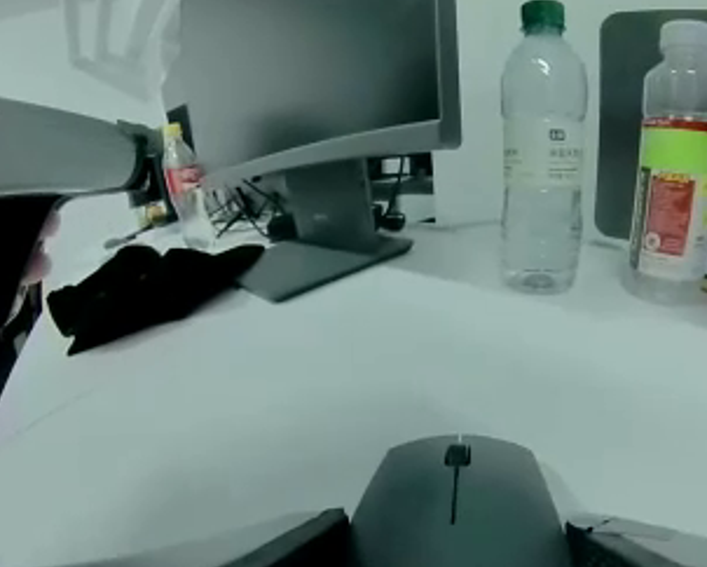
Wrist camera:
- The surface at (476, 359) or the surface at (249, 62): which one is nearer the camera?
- The surface at (476, 359) is closer.
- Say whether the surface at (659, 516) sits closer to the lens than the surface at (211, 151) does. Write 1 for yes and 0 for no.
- 1
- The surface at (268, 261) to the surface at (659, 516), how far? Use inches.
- It comes to 18.4 inches.
